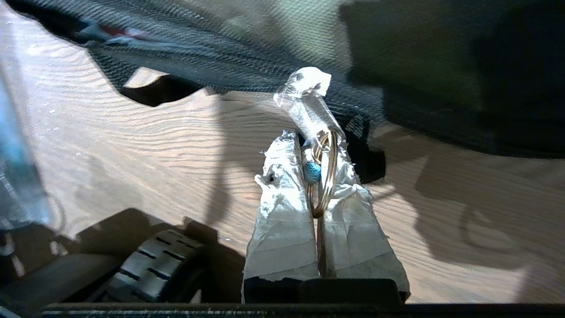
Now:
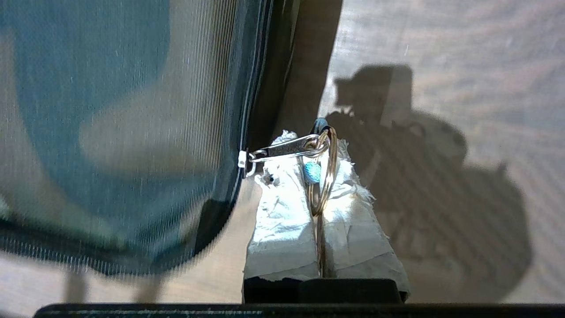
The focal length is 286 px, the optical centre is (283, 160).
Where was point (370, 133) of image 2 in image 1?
out of view
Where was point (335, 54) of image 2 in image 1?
out of view
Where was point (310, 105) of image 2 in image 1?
out of view
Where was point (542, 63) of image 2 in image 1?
out of view
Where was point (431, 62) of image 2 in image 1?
out of view
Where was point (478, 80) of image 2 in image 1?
out of view
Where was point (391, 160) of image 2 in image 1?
out of view
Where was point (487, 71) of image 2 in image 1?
out of view
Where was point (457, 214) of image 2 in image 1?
out of view
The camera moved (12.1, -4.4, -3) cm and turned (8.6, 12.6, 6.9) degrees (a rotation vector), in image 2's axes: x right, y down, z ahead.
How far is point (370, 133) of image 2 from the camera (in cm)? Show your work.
Same point in image 1: out of view, so can't triangulate
Depth ≈ 26.3 cm
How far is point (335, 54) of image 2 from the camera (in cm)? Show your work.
Same point in image 1: out of view, so can't triangulate
Depth ≈ 25.1 cm
